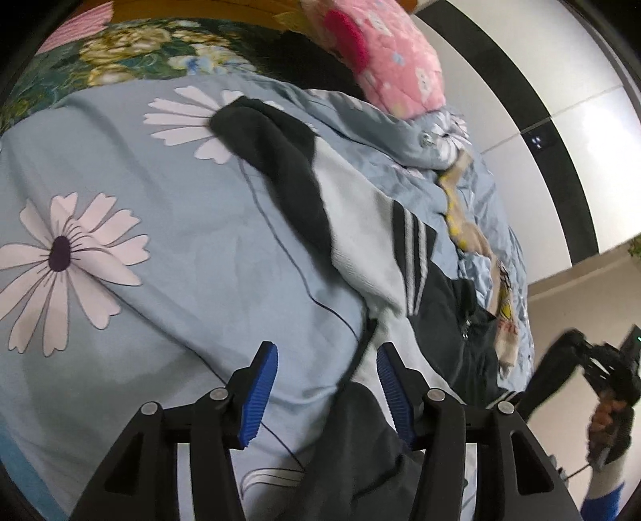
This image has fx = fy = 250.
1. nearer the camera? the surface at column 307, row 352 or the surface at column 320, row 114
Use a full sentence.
The nearer to the camera, of the surface at column 307, row 352 and the surface at column 320, row 114, is the surface at column 307, row 352.
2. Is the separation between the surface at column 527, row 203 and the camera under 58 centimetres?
No
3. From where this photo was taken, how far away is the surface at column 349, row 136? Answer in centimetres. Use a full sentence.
From the viewpoint of this photo, the surface at column 349, row 136 is 40.1 centimetres away.
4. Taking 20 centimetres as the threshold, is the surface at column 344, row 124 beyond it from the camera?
Yes
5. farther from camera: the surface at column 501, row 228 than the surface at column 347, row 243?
Yes
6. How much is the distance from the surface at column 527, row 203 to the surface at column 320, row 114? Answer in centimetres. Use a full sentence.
The straight-line distance between the surface at column 527, row 203 and the surface at column 320, row 114 is 157.9 centimetres.
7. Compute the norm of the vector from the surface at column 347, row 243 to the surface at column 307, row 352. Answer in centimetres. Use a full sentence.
The vector from the surface at column 347, row 243 to the surface at column 307, row 352 has a length of 12.6 centimetres.
